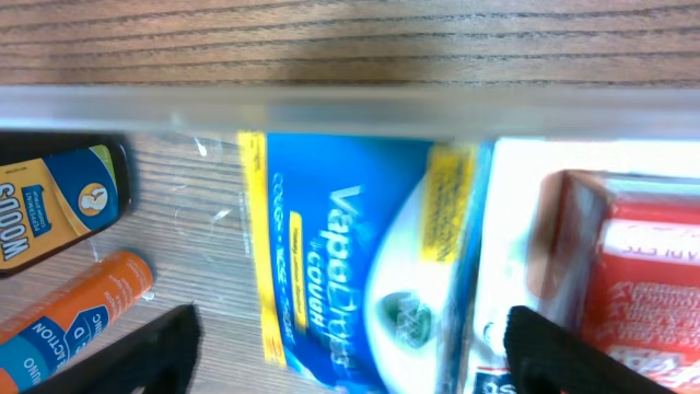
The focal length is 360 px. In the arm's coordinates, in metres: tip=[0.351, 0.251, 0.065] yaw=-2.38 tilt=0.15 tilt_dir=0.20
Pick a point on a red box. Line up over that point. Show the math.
Red box: pixel (626, 252)
Where the gripper would land: (356, 273)
Error right in the picture ~ 0.063 m
Error up in the picture ~ 0.026 m
Picture right, in the arm's axes = (cos(yaw), sin(yaw)) = (cos(-2.38), sin(-2.38)) = (-0.724, -0.690)
Picture up, in the arm's axes = (-sin(yaw), cos(yaw)) = (0.690, -0.724)
Move = error right * picture right + error up * picture up = 0.063 * (-0.724, -0.690) + 0.026 * (0.690, -0.724) = (-0.028, -0.062) m
New position = tip + move = (0.351, 0.251) + (-0.028, -0.062) = (0.323, 0.189) m
Length of the move = sqrt((-0.028)**2 + (-0.062)**2) = 0.068 m
Lined up before moving (within 0.02 m)? 0.068 >= 0.02, so no
